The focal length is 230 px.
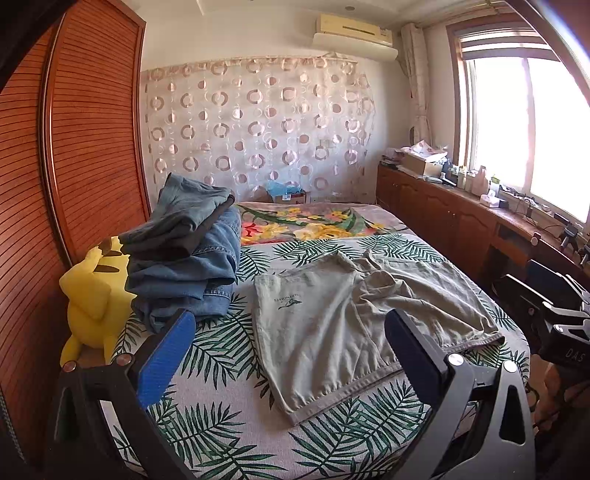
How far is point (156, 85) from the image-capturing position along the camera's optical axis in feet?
4.973

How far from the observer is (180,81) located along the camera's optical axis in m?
1.563

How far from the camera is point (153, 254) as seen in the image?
291 millimetres

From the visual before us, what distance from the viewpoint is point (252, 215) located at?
1.422 m

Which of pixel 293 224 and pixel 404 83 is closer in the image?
pixel 293 224

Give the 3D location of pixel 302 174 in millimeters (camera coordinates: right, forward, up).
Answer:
(132, 2184, 734)

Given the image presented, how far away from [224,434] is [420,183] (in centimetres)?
200.3

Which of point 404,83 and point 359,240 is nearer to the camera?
point 359,240

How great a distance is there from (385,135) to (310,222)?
1560 mm

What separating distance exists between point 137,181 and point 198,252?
1.130 metres

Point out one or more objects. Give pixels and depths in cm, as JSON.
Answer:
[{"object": "grey pants", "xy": [343, 332], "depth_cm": 29.8}, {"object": "bed", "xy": [207, 425], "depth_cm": 17.9}]

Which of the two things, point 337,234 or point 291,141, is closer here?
point 337,234

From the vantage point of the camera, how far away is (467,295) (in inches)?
13.36

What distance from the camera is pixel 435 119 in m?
1.647

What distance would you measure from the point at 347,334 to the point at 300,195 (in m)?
1.906

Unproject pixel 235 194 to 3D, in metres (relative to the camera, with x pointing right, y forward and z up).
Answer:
(-0.530, 2.170, 0.530)

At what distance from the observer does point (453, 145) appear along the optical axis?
5.045 ft

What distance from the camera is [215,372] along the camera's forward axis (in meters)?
0.245
